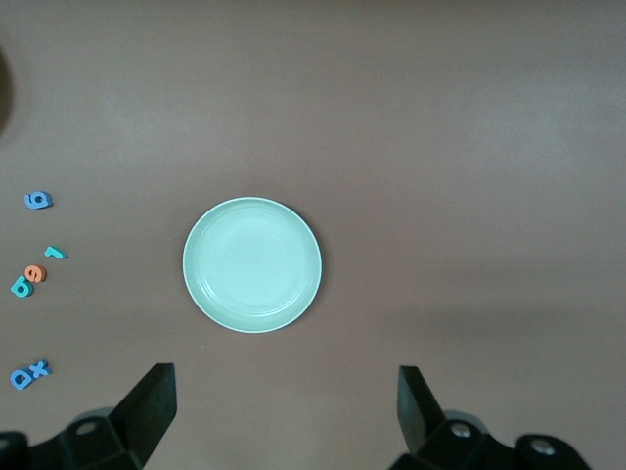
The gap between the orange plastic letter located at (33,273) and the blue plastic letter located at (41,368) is 0.13 metres.
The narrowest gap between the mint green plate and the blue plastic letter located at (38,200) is 0.21 metres.
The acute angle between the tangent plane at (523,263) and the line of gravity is 90°.
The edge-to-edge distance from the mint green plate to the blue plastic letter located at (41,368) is 0.27 metres.
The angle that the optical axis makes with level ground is 82°.
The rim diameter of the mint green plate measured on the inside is 0.19 metres.
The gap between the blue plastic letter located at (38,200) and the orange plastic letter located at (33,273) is 0.09 metres.
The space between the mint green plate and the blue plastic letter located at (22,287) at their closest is 0.25 metres.
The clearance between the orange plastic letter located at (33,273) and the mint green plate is 0.22 metres.
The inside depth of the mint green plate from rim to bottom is 0.02 metres.
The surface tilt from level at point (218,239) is 13°.
